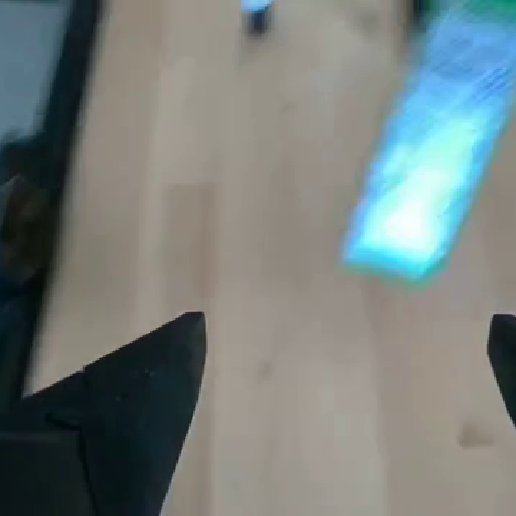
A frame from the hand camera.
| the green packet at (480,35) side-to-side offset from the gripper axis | right: 4.8 centimetres |
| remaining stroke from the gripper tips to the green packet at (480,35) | 7.9 centimetres |
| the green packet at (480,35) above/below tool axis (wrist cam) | up: 7.0 centimetres |
